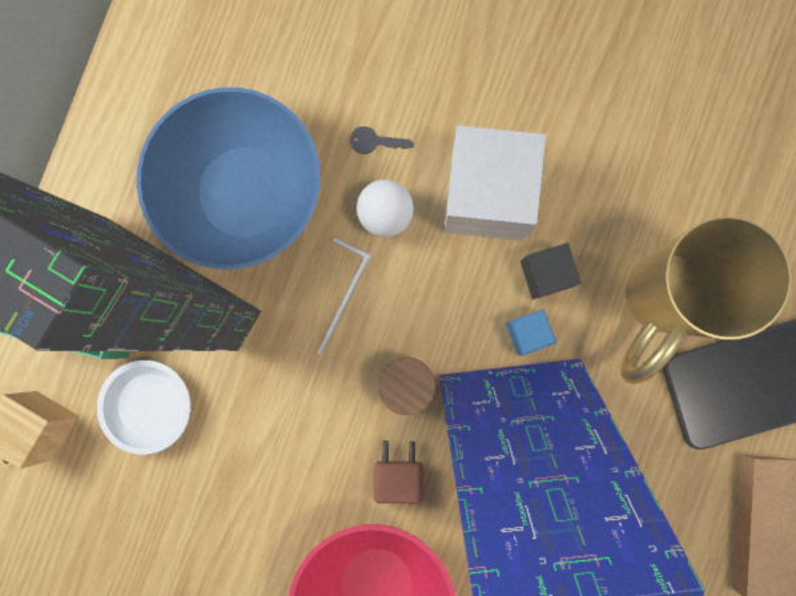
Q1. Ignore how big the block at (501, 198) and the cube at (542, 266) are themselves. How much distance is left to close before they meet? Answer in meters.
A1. 0.014 m

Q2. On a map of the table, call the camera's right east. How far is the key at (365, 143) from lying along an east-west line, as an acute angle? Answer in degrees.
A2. 15 deg

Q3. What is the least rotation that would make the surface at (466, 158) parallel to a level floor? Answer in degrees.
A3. 0 deg

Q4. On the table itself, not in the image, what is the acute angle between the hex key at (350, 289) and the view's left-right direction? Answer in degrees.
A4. 64 deg

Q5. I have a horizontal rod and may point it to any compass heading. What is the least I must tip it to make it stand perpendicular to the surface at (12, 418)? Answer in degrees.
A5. 90 deg

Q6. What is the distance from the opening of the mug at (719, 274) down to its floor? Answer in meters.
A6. 0.088 m

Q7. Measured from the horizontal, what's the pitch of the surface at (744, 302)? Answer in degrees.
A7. 86 deg

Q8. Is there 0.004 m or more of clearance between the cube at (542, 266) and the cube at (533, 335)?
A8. yes

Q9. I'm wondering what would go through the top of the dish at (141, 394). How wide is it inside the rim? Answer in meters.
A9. 0.059 m

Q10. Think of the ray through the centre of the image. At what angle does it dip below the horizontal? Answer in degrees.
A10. 84 deg

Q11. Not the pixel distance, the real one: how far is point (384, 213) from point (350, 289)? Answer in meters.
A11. 0.064 m

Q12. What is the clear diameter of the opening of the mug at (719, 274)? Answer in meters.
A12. 0.069 m

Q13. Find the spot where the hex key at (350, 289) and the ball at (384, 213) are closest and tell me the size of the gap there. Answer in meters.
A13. 0.017 m

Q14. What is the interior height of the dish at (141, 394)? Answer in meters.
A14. 0.010 m

